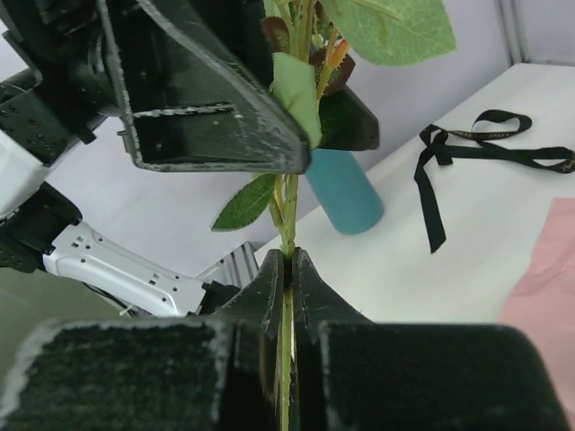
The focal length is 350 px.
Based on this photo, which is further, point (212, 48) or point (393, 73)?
point (393, 73)

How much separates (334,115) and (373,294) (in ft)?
1.33

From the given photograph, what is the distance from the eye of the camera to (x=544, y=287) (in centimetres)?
38.8

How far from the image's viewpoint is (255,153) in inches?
4.95

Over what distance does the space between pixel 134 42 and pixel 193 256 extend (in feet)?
2.27

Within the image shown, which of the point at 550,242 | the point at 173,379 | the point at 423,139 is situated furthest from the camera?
the point at 423,139

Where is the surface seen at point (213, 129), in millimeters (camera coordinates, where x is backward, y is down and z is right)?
(-135, -34, -30)

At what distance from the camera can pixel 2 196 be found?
12.86 inches

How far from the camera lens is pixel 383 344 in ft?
0.11

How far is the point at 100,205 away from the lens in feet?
2.27

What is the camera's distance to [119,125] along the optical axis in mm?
635

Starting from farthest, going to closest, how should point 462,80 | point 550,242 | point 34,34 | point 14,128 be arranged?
point 462,80, point 550,242, point 14,128, point 34,34

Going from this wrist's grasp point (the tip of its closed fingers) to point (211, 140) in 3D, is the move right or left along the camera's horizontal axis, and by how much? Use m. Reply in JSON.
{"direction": "left", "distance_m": 0.030}

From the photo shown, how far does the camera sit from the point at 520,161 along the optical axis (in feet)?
1.77

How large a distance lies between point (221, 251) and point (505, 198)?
0.57m

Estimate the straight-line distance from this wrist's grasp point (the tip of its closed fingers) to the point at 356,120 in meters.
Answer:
0.07

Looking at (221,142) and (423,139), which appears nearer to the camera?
(221,142)

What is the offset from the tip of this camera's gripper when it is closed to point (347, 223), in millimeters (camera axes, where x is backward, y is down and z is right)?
(-461, -8, 98)

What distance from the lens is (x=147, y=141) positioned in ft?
0.49

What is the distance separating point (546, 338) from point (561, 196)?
0.703 ft

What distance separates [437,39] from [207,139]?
0.295 feet

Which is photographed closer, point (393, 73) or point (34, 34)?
point (34, 34)

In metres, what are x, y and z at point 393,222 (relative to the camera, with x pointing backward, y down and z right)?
(-0.601, 0.007, 0.175)

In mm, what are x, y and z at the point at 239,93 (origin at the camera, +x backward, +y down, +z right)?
(-120, -43, -18)

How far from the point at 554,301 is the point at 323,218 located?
0.42m

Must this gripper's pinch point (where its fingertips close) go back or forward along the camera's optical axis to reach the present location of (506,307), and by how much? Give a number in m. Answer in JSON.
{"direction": "forward", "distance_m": 0.244}

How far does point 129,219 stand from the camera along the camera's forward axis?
2.363ft
